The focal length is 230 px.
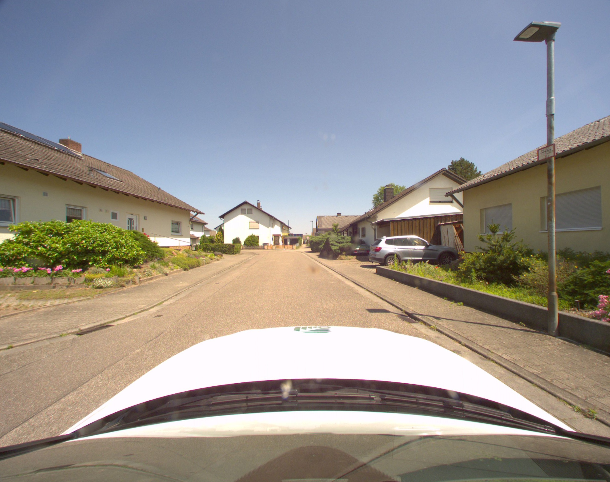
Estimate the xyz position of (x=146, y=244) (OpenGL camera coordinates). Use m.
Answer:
(-7.73, -0.25, -10.85)

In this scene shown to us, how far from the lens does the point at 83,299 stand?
6.18 metres

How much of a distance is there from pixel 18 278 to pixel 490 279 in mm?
14243

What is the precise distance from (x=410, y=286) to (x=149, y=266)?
10900mm

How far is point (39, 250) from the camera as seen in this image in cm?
735

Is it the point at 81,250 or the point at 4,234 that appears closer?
the point at 81,250

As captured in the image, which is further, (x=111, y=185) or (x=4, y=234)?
(x=111, y=185)

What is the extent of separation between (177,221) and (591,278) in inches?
853

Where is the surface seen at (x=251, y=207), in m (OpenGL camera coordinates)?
(-11.51, 6.41, -45.66)

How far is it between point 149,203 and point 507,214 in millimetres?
20135

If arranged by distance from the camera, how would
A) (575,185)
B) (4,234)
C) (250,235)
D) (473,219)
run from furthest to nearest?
(250,235), (473,219), (4,234), (575,185)

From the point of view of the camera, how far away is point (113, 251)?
809cm

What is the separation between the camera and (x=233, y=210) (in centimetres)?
4511

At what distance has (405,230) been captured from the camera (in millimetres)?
15093

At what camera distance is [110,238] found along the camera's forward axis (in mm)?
8308

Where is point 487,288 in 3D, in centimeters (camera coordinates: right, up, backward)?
(437, -119, -559)

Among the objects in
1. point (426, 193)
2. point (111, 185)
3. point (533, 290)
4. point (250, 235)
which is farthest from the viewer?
point (250, 235)

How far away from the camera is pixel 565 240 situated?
726cm

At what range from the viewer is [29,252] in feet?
23.8

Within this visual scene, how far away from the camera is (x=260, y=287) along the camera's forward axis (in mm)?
7548

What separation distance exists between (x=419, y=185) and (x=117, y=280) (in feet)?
62.4

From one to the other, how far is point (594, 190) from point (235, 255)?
24.1m

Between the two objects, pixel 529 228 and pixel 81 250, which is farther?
pixel 529 228
